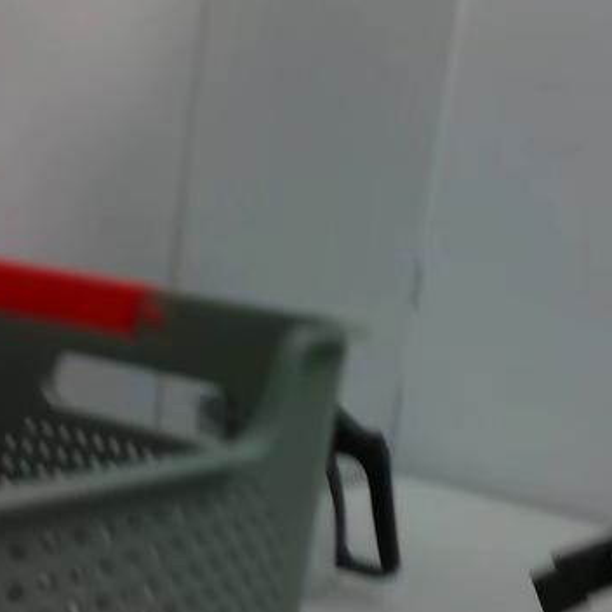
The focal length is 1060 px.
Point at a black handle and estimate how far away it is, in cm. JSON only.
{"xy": [362, 444], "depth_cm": 62.6}
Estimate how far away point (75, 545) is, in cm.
26.7
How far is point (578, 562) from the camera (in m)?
0.406
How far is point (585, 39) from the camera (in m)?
0.910
